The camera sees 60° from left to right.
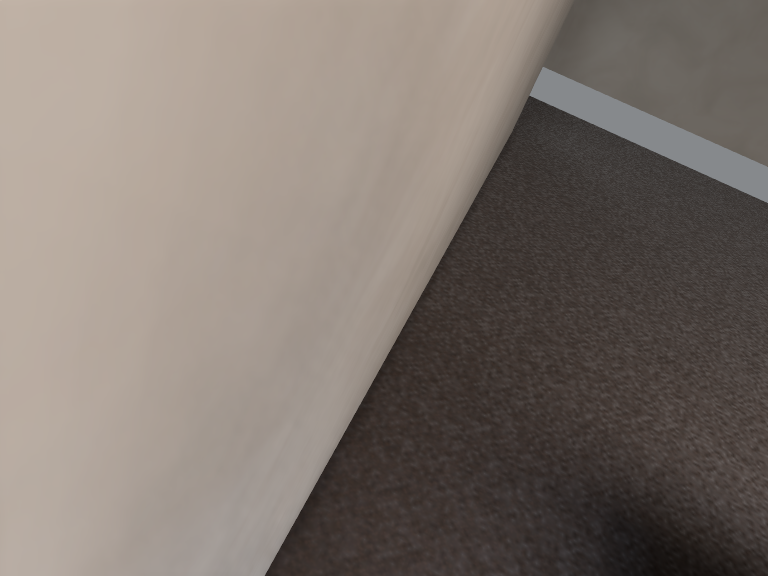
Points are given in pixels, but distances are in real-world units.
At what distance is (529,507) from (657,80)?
4.45m

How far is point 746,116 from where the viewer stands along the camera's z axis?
5054 mm

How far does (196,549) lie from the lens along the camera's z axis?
467 mm

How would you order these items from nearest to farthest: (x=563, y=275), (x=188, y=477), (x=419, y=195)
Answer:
(x=188, y=477) → (x=419, y=195) → (x=563, y=275)

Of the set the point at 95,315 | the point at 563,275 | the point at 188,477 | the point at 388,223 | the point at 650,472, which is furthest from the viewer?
the point at 563,275

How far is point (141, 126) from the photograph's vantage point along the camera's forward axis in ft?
0.50

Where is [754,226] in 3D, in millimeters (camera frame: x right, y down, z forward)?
(2215, -368, 3944)

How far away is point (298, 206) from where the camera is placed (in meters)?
0.31

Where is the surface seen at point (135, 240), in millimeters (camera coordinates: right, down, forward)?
(-66, -13, 174)

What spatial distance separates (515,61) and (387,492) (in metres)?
0.99

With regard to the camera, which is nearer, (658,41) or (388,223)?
(388,223)

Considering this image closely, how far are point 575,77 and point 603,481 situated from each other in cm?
424.2

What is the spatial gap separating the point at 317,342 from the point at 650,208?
3.45 m

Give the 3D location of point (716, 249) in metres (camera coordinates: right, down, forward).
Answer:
(1.741, -0.202, 3.454)

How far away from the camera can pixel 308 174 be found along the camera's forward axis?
0.30 metres

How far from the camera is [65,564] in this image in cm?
23.6

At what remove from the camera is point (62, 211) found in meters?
0.14

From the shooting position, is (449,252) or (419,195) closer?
(419,195)

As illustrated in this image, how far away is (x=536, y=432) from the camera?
6.211 ft

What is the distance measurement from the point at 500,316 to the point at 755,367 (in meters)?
1.12

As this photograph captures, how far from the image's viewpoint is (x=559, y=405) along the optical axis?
2.02 metres

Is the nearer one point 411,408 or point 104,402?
point 104,402

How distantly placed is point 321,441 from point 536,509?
816mm
